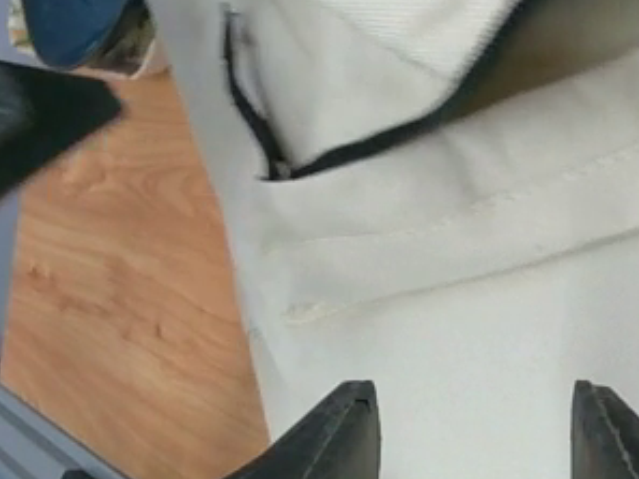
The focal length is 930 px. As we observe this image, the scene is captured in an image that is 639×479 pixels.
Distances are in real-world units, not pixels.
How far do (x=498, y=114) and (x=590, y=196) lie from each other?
0.03 metres

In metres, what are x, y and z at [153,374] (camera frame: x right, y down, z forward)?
(-0.088, 0.075, 0.524)

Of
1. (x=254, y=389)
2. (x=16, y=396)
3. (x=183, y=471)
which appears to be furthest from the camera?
(x=16, y=396)

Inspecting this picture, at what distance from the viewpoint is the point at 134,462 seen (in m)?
0.53

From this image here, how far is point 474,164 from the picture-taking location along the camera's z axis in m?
0.22

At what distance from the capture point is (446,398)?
0.26 metres

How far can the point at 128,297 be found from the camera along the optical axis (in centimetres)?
55.5

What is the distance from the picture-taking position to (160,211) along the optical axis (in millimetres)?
531

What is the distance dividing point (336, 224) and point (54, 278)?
41.7 centimetres

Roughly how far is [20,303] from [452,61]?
0.55m

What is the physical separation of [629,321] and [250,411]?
0.27 m

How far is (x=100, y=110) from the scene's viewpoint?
291 millimetres

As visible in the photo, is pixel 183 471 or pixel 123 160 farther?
pixel 123 160

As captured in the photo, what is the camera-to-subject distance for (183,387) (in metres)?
0.50

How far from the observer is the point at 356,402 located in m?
0.13

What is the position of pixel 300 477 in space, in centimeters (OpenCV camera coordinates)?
(-0.2, 2.7, 10.3)

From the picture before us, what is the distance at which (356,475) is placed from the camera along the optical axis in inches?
4.86

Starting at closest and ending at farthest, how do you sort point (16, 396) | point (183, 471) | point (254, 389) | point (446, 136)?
point (446, 136), point (254, 389), point (183, 471), point (16, 396)

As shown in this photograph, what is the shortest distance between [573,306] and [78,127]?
0.16m

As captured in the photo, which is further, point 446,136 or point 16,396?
point 16,396

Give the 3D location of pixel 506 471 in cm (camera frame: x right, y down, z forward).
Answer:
(5.0, 6.1, 23.7)

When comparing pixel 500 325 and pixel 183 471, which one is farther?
pixel 183 471

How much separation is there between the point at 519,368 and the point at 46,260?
0.48 meters
